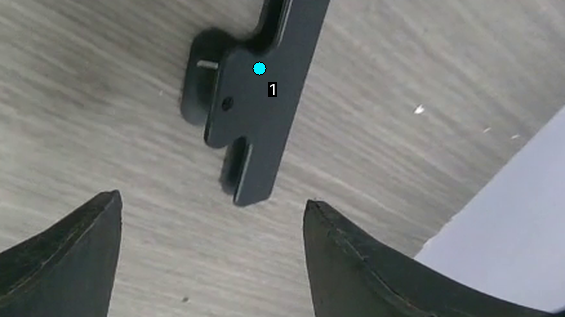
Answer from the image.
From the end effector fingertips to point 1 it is 0.049 meters.
